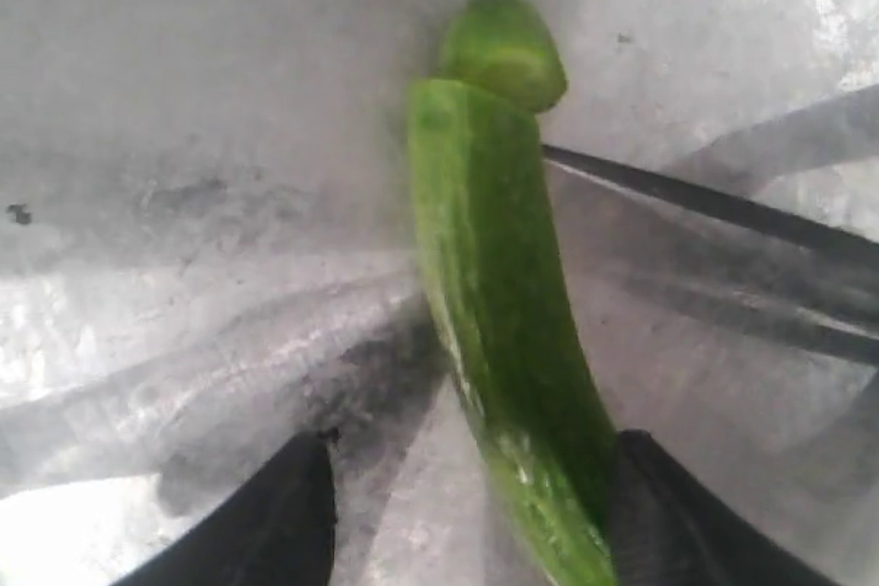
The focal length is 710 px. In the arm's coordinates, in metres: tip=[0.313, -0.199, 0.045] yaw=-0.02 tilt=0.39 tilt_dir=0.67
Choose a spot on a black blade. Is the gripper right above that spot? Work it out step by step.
Black blade: at (728, 210)
Where the gripper would land: (434, 438)
Error right in the picture ≈ 0.066 m
Error up in the picture ≈ 0.045 m
Picture right, in the arm's axes = (cos(yaw), sin(yaw)) = (cos(-0.02), sin(-0.02)) = (1.000, -0.020)
Picture up, in the arm's axes = (-sin(yaw), cos(yaw)) = (0.020, 1.000)
Move = error right * picture right + error up * picture up = 0.066 * (1.000, -0.020) + 0.045 * (0.020, 1.000) = (0.067, 0.044) m
New position = tip + move = (0.313, -0.199) + (0.067, 0.044) = (0.380, -0.155) m
Length of the move = sqrt(0.067^2 + 0.044^2) = 0.080 m
Lined up (within 0.02 m)? 0.080 >= 0.02, so no
